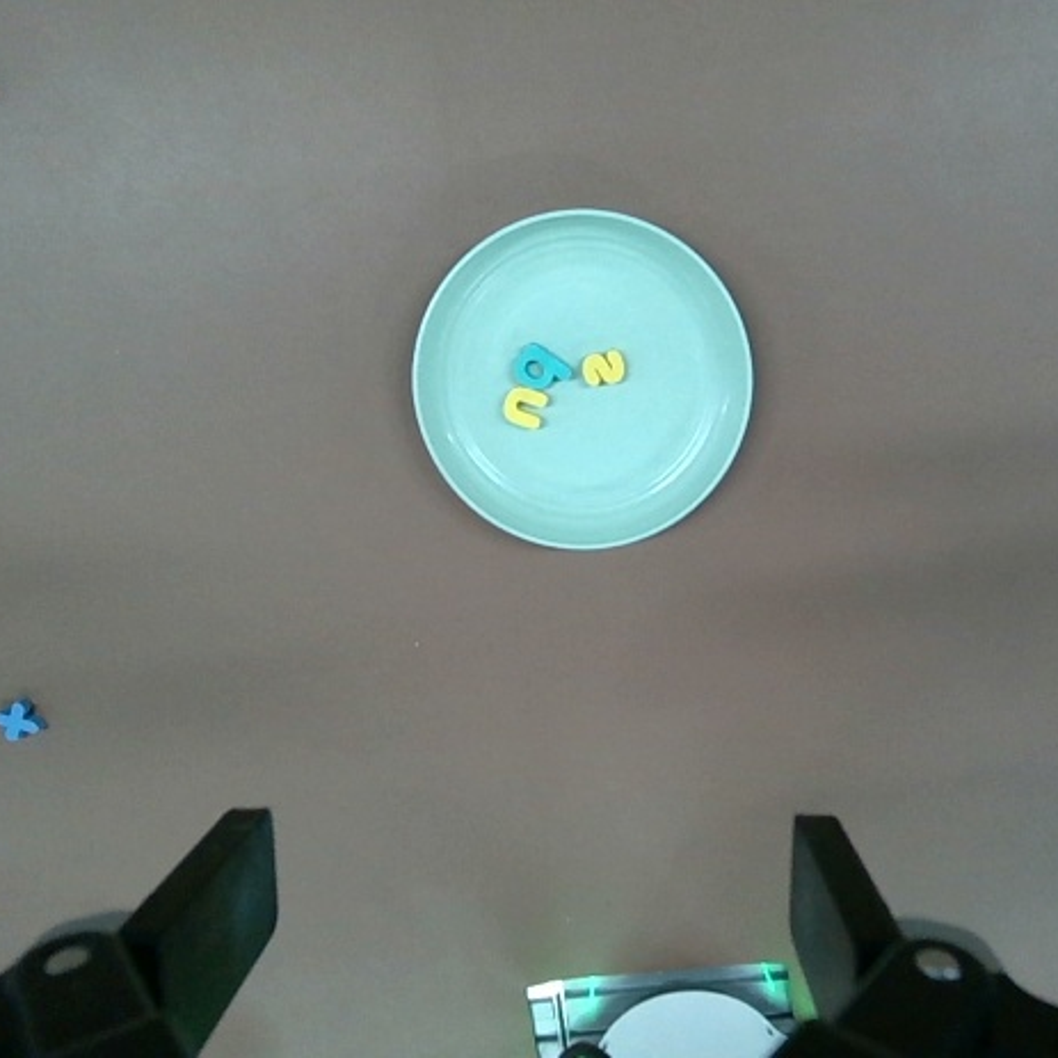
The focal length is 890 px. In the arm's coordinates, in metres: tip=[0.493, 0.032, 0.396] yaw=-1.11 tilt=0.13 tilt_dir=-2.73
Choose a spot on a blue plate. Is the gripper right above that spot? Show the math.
Blue plate: pixel (622, 458)
Going straight down, the gripper lands at: (579, 453)
Offset right in the picture ~ 0.027 m
Offset up in the picture ~ -0.003 m
Picture right, in the arm's axes = (cos(yaw), sin(yaw)) = (cos(-1.11), sin(-1.11)) = (0.445, -0.896)
Picture up, in the arm's axes = (-sin(yaw), cos(yaw)) = (0.896, 0.445)
Move = offset right * picture right + offset up * picture up = 0.027 * (0.445, -0.896) + (-0.003) * (0.896, 0.445) = (0.009, -0.026) m
Target = tip + move = (0.493, 0.032) + (0.009, -0.026) = (0.502, 0.006) m
Length of the move = sqrt(0.009**2 + (-0.026)**2) = 0.028 m
Lined up (within 0.02 m)? 0.028 >= 0.02, so no
